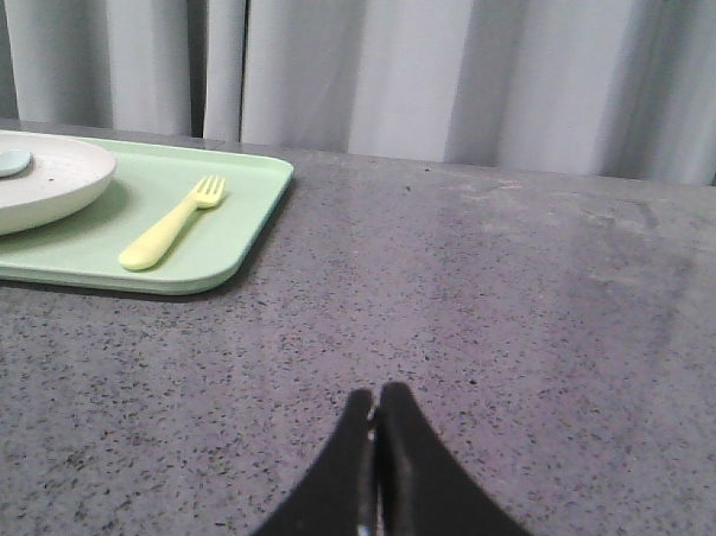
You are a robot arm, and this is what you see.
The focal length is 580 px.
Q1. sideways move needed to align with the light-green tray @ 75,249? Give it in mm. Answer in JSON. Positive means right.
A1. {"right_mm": -189}

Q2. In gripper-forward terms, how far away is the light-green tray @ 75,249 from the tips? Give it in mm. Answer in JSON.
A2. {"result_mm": 246}

